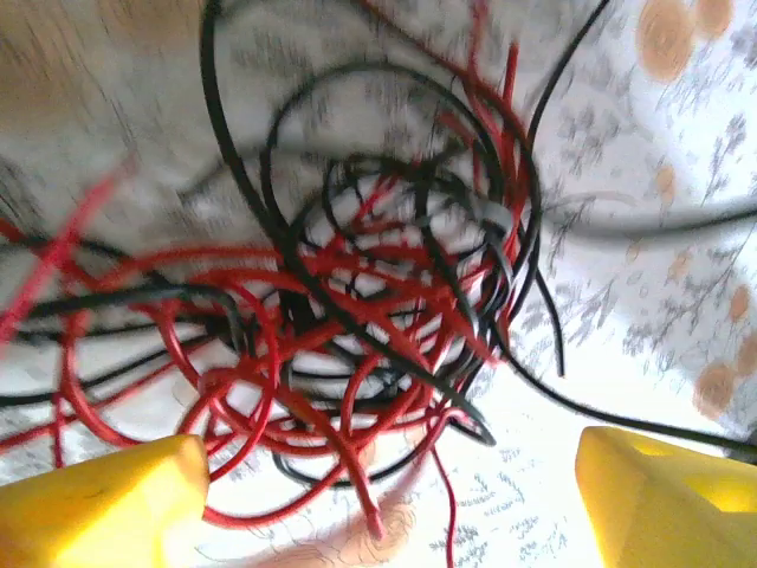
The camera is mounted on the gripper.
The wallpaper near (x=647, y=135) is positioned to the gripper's right.
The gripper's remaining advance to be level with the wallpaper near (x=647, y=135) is 16.1 cm.
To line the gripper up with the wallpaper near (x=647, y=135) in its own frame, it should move 12.6 cm to the right and 4.0 cm up.
